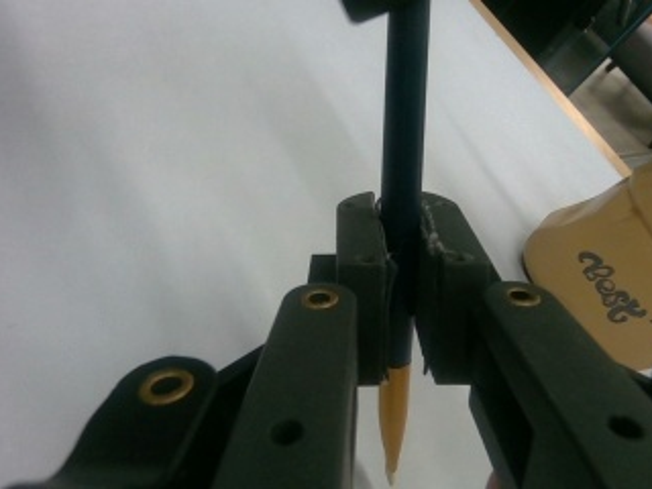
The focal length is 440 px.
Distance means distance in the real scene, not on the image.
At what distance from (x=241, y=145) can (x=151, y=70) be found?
0.047 m

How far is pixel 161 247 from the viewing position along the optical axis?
141mm

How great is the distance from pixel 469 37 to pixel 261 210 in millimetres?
288

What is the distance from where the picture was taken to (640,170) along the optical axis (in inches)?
6.66

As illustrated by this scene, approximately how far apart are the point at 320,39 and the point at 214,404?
23.8cm

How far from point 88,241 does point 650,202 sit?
194 millimetres

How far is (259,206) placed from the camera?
0.166 metres

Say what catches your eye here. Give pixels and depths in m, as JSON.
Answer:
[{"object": "dark pencil", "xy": [404, 153], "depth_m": 0.095}]

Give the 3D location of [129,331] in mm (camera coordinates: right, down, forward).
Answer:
(-52, 23, 123)

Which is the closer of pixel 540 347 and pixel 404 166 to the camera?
pixel 540 347

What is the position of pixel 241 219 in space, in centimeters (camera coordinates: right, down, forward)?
(-2.9, -0.9, 15.9)

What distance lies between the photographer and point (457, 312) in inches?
3.12

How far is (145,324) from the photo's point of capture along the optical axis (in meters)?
0.125

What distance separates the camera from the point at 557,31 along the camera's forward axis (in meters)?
1.247

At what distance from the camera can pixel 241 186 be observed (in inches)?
6.60

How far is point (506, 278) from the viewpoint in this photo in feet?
0.664

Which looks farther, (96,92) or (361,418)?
(96,92)

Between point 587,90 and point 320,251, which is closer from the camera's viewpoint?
point 320,251
